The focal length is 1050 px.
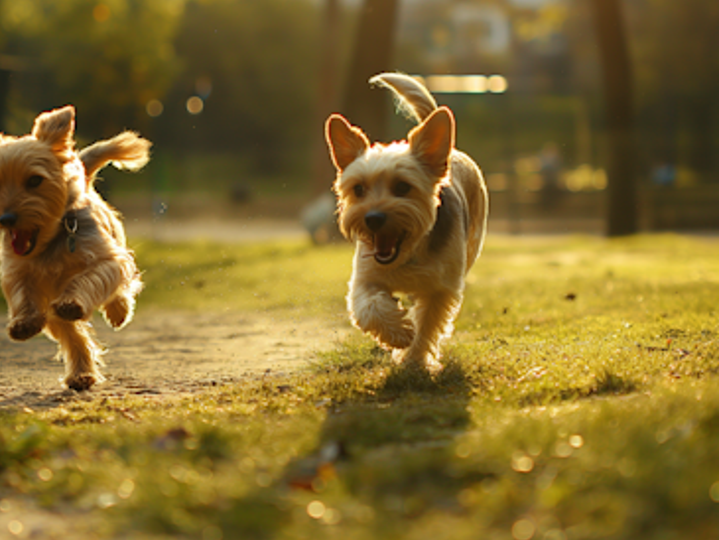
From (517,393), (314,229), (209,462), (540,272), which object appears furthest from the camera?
(314,229)

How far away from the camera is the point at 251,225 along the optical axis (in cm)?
2941

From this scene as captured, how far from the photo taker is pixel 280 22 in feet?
187

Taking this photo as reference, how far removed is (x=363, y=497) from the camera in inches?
121

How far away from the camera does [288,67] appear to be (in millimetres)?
56207

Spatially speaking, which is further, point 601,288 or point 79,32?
point 79,32

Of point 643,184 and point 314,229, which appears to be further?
point 643,184

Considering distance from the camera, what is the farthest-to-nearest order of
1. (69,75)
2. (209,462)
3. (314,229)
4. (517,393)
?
(69,75)
(314,229)
(517,393)
(209,462)

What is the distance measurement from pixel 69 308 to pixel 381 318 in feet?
5.25

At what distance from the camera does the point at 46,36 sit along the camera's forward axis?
50786 mm

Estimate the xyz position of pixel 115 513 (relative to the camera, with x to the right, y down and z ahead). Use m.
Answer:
(-0.73, 0.73, 3.08)

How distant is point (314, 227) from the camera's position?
1763 cm

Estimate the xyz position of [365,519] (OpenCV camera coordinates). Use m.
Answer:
(0.02, 0.69, 2.89)

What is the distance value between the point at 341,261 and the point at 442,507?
10356mm

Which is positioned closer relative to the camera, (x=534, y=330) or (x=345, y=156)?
(x=345, y=156)

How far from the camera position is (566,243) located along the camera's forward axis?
18.6m

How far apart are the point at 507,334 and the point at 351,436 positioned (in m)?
3.27

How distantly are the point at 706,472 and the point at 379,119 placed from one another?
14689 mm

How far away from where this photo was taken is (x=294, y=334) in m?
7.70

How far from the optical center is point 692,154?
1181 inches

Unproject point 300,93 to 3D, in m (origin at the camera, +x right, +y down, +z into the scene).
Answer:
(-3.16, -9.41, 55.70)

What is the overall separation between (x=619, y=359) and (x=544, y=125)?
25101 mm

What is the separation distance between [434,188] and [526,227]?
22.2 metres
